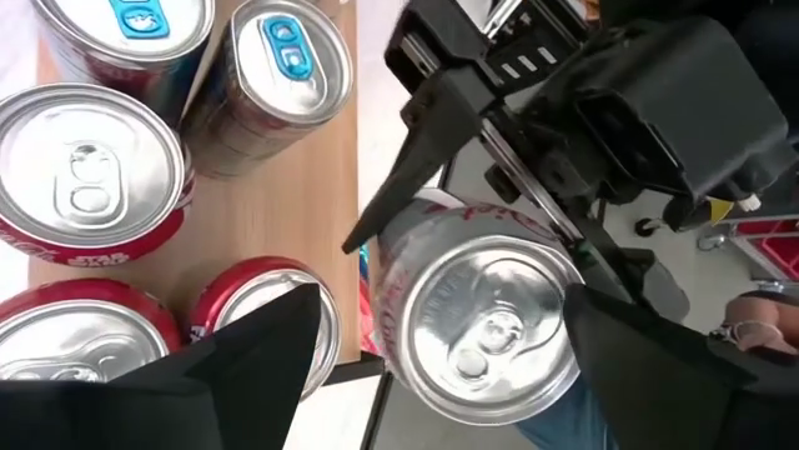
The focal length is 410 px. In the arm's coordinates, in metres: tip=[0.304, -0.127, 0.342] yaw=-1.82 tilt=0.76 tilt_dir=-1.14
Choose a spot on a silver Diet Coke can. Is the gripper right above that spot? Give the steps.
Silver Diet Coke can: at (481, 273)
Spot straight below the gripper: (440, 299)
Gap right in the image ≈ 0.010 m
Gap up in the image ≈ 0.007 m
Image right, in the arm's axes = (cos(yaw), sin(yaw)) = (cos(-1.82), sin(-1.82)) = (-0.247, -0.969)
Image up, in the arm's axes = (-sin(yaw), cos(yaw)) = (0.969, -0.247)
Move = gap right × image right + gap up × image up = 0.010 × (-0.247, -0.969) + 0.007 × (0.969, -0.247) = (0.004, -0.011) m
New position = tip + move = (0.304, -0.127) + (0.004, -0.011) = (0.308, -0.138) m
Distance to move = √(0.004² + (-0.011)²) = 0.012 m
Lined up (within 0.02 m)? 0.012 < 0.02, so yes
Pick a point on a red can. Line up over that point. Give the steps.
Red can: at (88, 329)
Spot straight below the gripper: (440, 299)
Gap right in the image ≈ -0.079 m
Gap up in the image ≈ -0.011 m
Image right, in the arm's axes = (cos(yaw), sin(yaw)) = (cos(-1.82), sin(-1.82)) = (-0.247, -0.969)
Image up, in the arm's axes = (-sin(yaw), cos(yaw)) = (0.969, -0.247)
Move = gap right × image right + gap up × image up = -0.079 × (-0.247, -0.969) + (-0.011) × (0.969, -0.247) = (0.009, 0.079) m
New position = tip + move = (0.304, -0.127) + (0.009, 0.079) = (0.313, -0.048) m
Distance to move = √(0.009² + 0.079²) = 0.080 m
Lined up already (within 0.02 m)? 0.080 ≥ 0.02, so no
